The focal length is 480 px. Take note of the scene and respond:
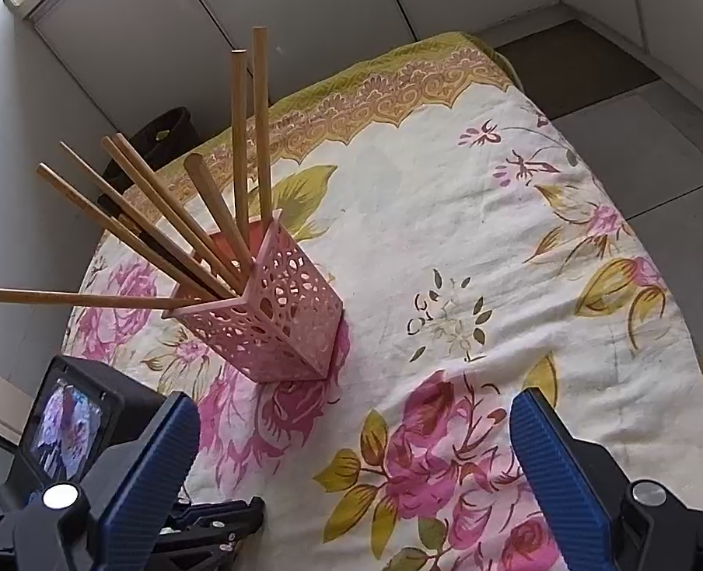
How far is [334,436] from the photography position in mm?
304

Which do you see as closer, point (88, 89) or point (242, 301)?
point (242, 301)

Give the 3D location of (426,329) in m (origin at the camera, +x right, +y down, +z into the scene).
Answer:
(0.051, 0.030, 0.323)

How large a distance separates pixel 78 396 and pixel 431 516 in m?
0.189

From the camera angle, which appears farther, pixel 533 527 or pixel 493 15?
pixel 493 15

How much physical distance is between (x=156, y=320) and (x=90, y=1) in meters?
0.922

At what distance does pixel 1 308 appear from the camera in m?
0.664

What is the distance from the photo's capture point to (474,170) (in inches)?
15.68

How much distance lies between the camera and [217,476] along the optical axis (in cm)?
32.4

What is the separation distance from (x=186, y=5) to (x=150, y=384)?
0.930 metres

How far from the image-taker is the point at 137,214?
29.7 cm

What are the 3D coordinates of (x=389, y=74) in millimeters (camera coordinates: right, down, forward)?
(48, -268, 567)

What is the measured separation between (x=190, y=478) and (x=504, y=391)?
24.0 cm

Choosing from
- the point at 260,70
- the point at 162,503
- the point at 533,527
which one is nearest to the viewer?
the point at 162,503

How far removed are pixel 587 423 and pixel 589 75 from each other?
95.3 cm

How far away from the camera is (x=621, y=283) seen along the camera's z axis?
26.7 centimetres

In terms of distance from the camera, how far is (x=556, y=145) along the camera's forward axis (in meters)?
0.383

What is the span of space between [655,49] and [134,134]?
1.259 metres

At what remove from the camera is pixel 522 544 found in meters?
0.207

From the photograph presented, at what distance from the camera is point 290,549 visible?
26.3 cm

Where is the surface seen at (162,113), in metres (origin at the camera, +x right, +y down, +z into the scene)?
(-0.500, -0.450, 1.137)

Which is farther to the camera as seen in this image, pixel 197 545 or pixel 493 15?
pixel 493 15

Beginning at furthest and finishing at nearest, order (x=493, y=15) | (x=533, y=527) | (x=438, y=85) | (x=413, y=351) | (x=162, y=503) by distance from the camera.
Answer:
(x=493, y=15), (x=438, y=85), (x=413, y=351), (x=533, y=527), (x=162, y=503)
